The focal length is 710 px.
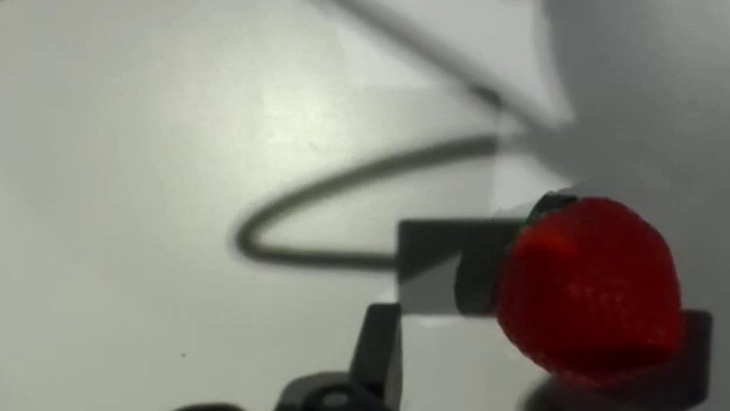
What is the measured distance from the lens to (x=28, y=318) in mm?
226

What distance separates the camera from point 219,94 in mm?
204

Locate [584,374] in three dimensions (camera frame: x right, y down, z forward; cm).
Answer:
(5.3, 4.1, 16.3)

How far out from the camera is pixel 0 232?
0.22 meters

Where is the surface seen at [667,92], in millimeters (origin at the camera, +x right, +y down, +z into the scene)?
(82, -31, 183)

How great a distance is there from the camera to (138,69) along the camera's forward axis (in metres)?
0.21

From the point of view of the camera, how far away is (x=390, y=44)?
7.60 inches

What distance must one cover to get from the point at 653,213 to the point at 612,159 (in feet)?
0.07

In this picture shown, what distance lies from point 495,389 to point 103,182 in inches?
5.08

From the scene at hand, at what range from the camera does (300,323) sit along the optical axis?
21.3 cm

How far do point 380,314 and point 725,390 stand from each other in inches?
4.75

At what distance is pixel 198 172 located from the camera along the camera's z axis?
0.21 m

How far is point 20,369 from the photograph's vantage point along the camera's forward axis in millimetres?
230

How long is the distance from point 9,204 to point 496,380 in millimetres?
151

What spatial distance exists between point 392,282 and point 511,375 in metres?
0.05

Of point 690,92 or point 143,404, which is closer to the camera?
point 690,92

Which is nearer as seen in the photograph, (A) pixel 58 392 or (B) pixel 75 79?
(B) pixel 75 79

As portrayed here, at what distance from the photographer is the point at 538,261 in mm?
162

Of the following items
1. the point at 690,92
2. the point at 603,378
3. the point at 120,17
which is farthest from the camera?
the point at 120,17

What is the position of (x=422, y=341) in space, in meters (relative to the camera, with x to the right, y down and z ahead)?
(0.017, 0.040, 0.208)

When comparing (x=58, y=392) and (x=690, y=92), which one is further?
(x=58, y=392)

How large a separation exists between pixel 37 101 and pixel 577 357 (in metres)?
0.16

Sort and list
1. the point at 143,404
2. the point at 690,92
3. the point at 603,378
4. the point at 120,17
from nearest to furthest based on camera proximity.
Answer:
the point at 603,378 → the point at 690,92 → the point at 120,17 → the point at 143,404
